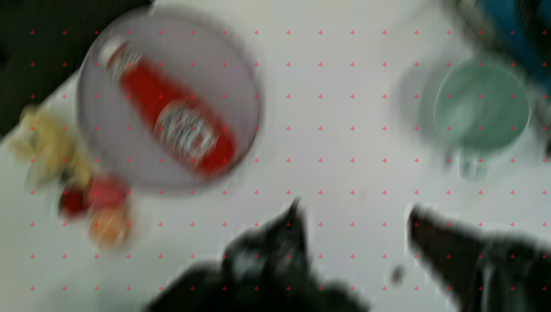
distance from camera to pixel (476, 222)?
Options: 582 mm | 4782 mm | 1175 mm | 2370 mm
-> 582 mm
